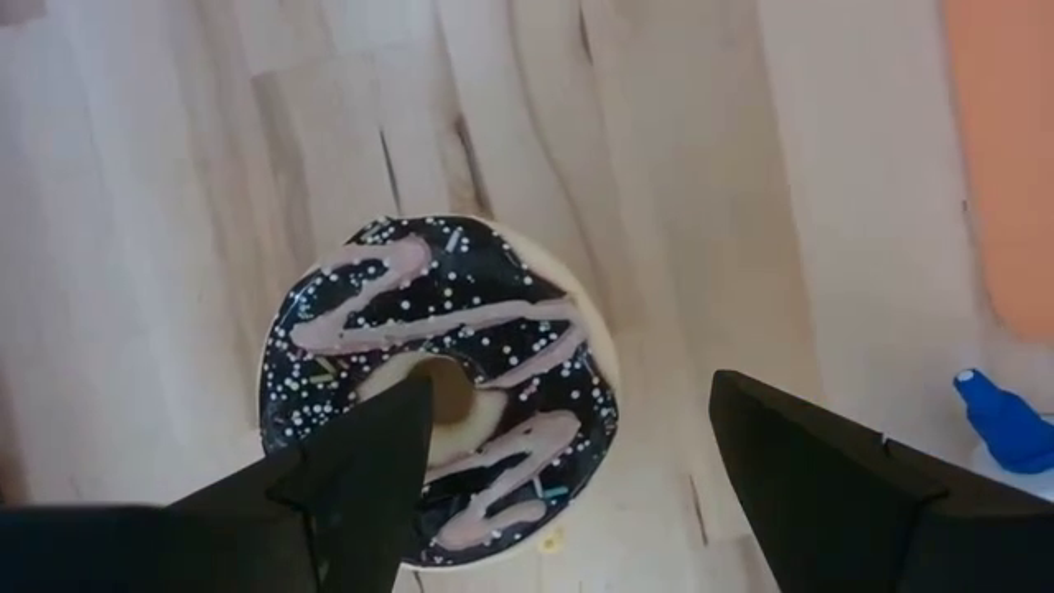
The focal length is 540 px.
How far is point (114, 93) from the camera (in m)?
0.135
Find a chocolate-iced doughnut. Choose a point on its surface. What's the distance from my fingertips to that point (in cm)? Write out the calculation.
Where the fingertips would meet: pixel (580, 394), depth ~ 11.0 cm
Chocolate-iced doughnut: pixel (440, 290), depth ~ 10.9 cm
Ahead = object depth - fingertip depth = 10.9 - 11.0 = -0.1 cm
Right of the fingertips ~ -2.8 cm
Down from the fingertips ~ -2.1 cm
Total distance = sqrt(ahead**2 + right**2 + down**2) = sqrt((-0.1)**2 + (-2.8)**2 + (-2.1)**2) = 3.5 cm
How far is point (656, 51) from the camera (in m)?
0.135
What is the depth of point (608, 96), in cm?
13.5
